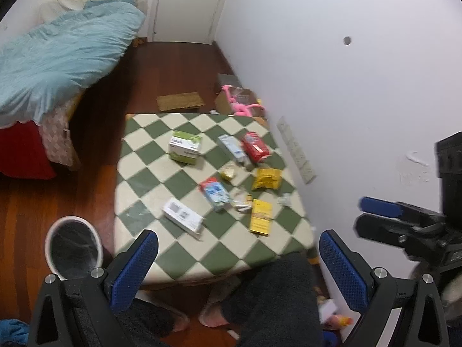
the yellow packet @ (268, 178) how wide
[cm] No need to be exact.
8

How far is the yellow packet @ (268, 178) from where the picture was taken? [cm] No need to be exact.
60

